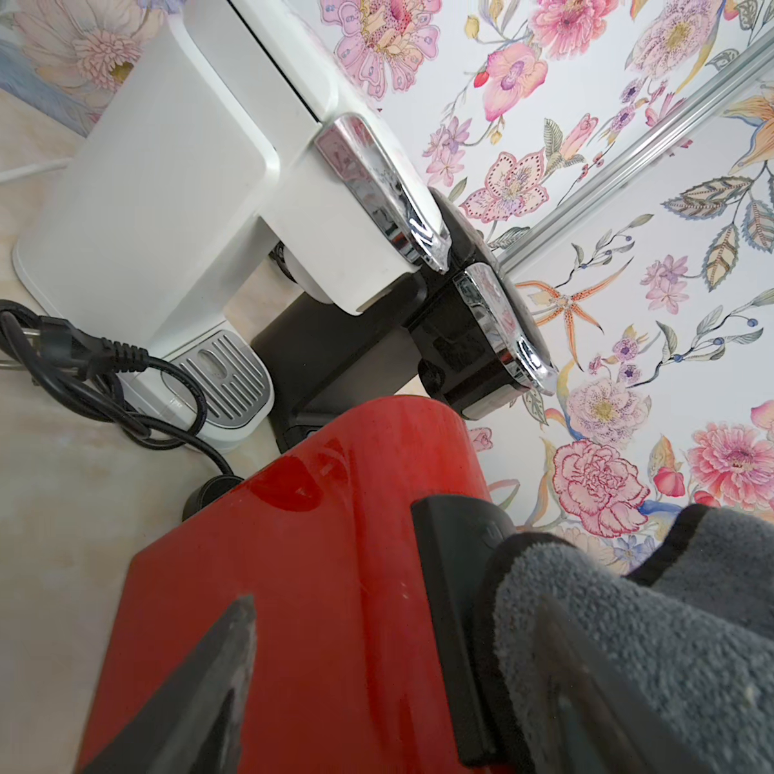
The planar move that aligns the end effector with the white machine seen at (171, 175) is 13 centimetres left and 7 centimetres up.
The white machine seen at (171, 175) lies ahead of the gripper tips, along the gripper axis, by 21 centimetres.
